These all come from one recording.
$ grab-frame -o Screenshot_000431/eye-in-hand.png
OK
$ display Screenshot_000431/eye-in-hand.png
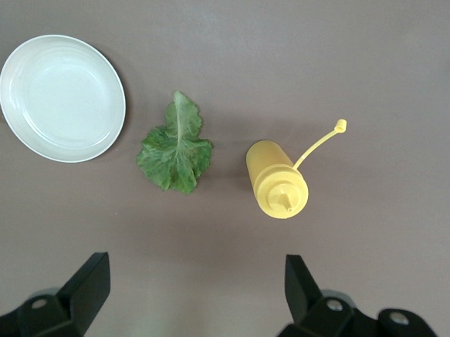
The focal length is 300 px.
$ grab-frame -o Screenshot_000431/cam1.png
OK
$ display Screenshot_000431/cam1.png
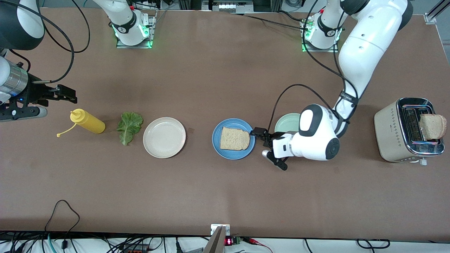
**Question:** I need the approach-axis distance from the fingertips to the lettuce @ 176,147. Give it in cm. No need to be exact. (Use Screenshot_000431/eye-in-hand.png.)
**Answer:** Around 33 cm forward.

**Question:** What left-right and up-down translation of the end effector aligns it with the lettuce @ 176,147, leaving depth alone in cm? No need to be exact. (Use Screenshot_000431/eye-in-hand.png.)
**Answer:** Shift 6 cm left and 3 cm up.

